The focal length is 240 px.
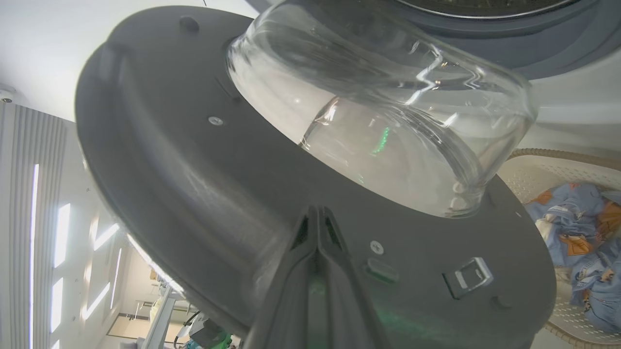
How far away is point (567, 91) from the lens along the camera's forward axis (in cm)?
27.1

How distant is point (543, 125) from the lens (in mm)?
359

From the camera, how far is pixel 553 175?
1.226 feet

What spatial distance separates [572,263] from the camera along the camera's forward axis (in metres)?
0.370

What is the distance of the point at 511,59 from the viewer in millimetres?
268

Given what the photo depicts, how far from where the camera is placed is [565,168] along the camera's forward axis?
1.177ft

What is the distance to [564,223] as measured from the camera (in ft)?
1.307
